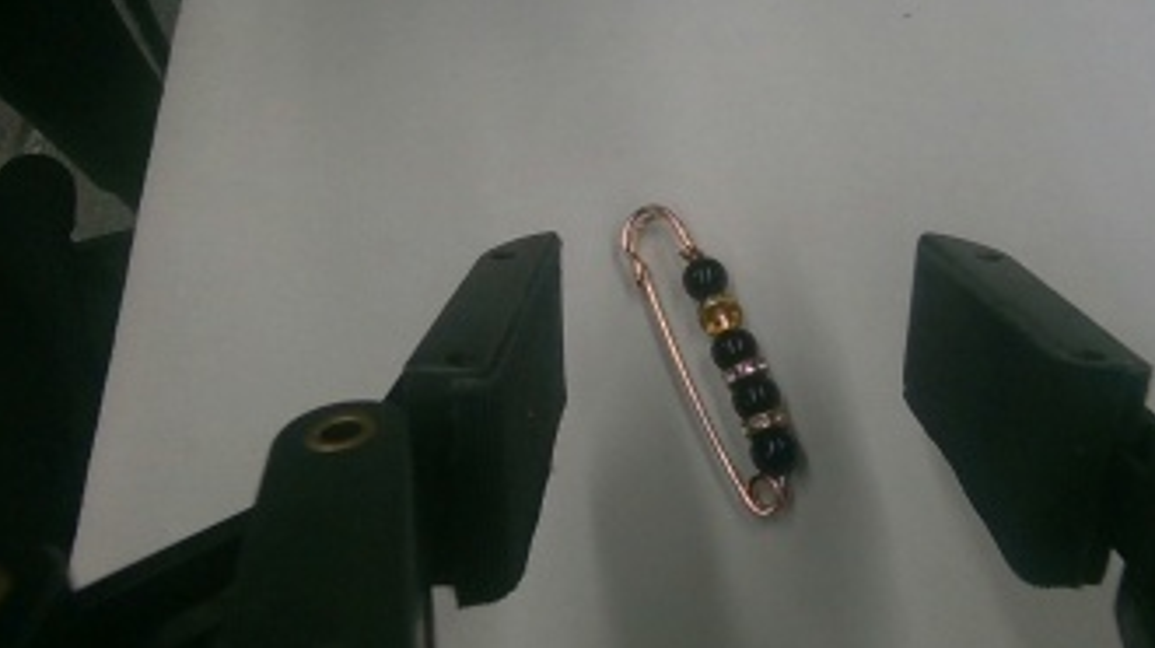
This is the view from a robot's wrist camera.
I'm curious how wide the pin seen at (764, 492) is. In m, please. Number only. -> 0.014
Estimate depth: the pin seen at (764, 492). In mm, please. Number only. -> 119
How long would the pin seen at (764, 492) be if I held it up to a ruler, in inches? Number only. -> 2.2
